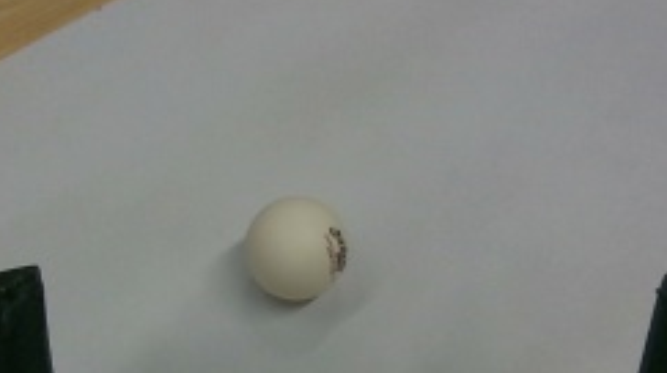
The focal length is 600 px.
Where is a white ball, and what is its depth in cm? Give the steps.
Pixel: (295, 242)
Edge pixels: (260, 284), (331, 212)
Size in the image = sqrt((331 - 260)**2 + (284 - 212)**2) = 101 px
True size ~ 3.8 cm
Depth = focal length * true size / size in the image = 600 * 3.8 / 101 = 22.6 cm
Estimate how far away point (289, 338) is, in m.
0.235
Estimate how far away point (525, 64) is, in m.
0.311
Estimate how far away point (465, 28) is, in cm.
32.7
